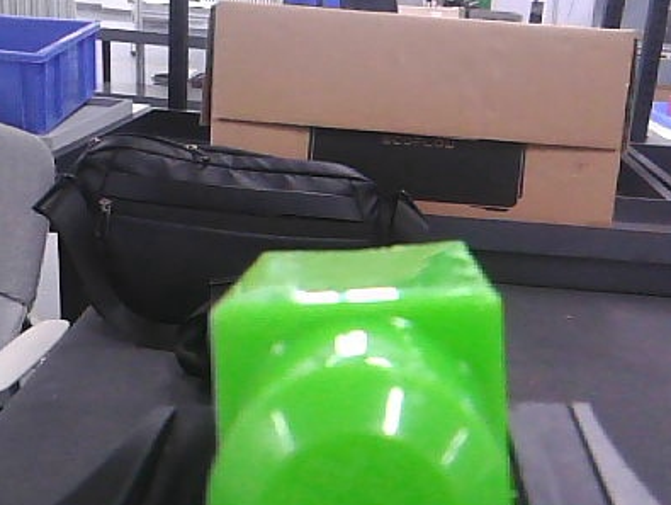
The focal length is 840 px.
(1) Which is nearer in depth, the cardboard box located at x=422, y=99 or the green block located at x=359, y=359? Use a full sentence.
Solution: In the depth comparison of the cardboard box located at x=422, y=99 and the green block located at x=359, y=359, the closer one is the green block.
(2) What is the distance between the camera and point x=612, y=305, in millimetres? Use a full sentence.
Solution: From where the picture was taken, point x=612, y=305 is about 898 millimetres away.
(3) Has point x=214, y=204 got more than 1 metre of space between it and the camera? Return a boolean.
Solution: false
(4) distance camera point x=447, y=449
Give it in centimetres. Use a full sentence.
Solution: In camera coordinates, point x=447, y=449 has a depth of 7.8 centimetres.
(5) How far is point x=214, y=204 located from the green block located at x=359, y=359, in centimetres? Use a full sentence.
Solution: Between point x=214, y=204 and the green block located at x=359, y=359, the distance is 69.9 centimetres.
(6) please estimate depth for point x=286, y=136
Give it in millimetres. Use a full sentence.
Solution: From the viewpoint of this photo, point x=286, y=136 is 907 millimetres away.
